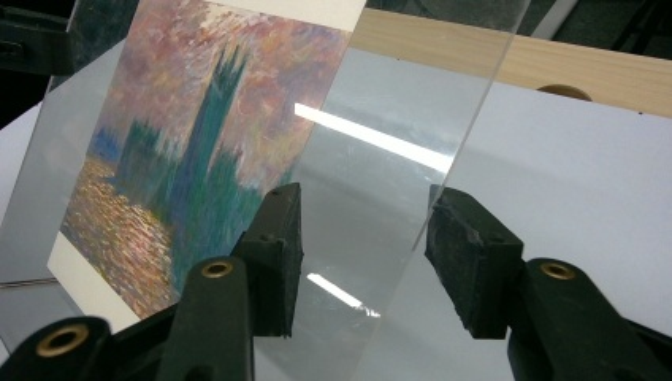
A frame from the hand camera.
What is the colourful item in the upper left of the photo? A printed painting
If you stretched a string from the spot at pixel <590, 177> straight to the spot at pixel <536, 361>, how long would it be? In inches, please. Leave out the unit. 8.8
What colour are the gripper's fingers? Black
Between the spot at pixel <528, 191> and the sheet seen at <381, 173>, how far is it? In inches, please. Leave out the unit. 7.4
Determine the distance from the spot at pixel <607, 203> to the spot at pixel <610, 248>. In inches, please. Leave out the unit. 1.2
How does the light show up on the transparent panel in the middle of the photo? It shows up as bright white streaks of glare.
